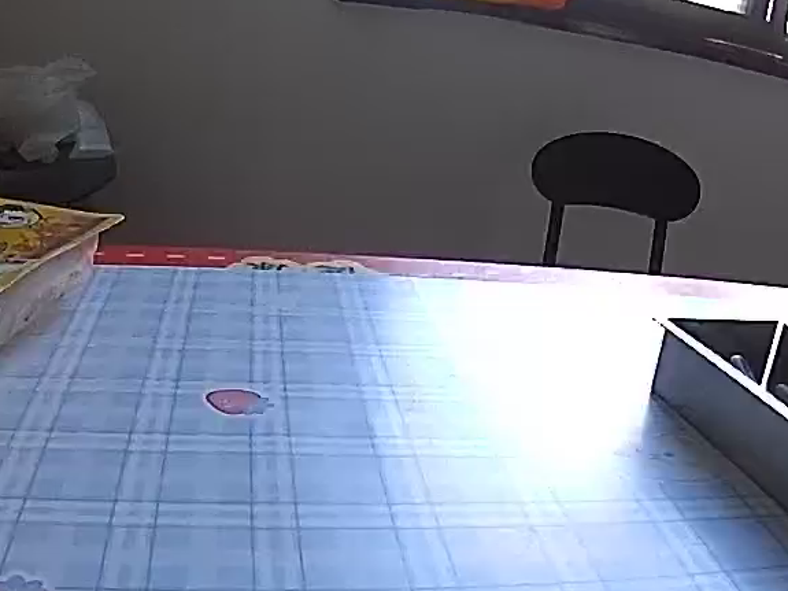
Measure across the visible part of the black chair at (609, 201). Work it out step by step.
Real size ≈ 23.1 cm
Edges: (540, 195), (696, 209)
Apparent size = sqrt((696 - 540)^2 + (209 - 195)^2) = 157 px
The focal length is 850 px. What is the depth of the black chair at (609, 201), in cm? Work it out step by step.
Distance = focal length * real size / apparent size = 850 * 23.1 / 157 = 125.1 cm
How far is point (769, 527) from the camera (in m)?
0.34
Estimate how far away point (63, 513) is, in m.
0.27
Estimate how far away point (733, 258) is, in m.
1.51
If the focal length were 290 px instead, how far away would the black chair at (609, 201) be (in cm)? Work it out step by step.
Distance = focal length * real size / apparent size = 290 * 23.1 / 157 = 42.7 cm
